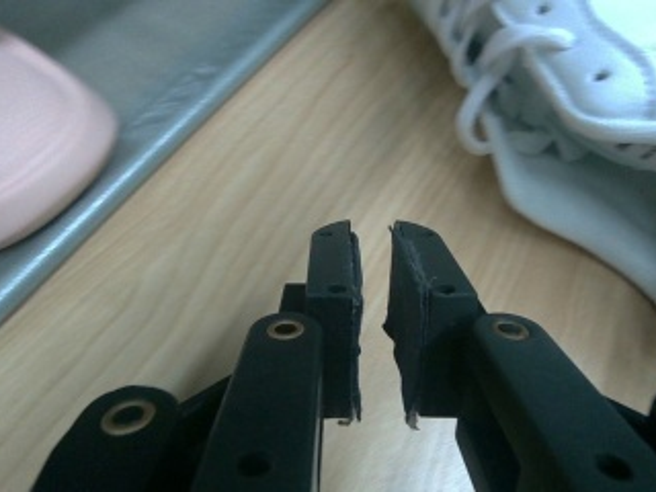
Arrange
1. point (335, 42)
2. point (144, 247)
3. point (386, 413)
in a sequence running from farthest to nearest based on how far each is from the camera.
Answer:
point (335, 42)
point (144, 247)
point (386, 413)

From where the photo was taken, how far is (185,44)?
0.723ft

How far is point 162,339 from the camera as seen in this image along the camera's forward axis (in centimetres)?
15.2

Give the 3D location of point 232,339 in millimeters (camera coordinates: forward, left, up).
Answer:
(154, 33, -32)

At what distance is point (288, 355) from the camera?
0.07 metres

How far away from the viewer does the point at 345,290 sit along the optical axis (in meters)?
0.08

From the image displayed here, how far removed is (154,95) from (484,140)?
5.73 inches

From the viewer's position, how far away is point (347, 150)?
0.20 m

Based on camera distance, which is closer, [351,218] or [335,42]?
[351,218]

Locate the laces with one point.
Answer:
[501,72]

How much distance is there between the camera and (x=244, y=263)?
0.17 metres

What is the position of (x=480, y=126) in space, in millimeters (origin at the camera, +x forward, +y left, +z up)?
(173, -60, 47)

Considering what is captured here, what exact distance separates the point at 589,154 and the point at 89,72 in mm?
231

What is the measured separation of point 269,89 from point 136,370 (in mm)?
140

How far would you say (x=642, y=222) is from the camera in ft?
0.60

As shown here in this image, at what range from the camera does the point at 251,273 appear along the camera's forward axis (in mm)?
167
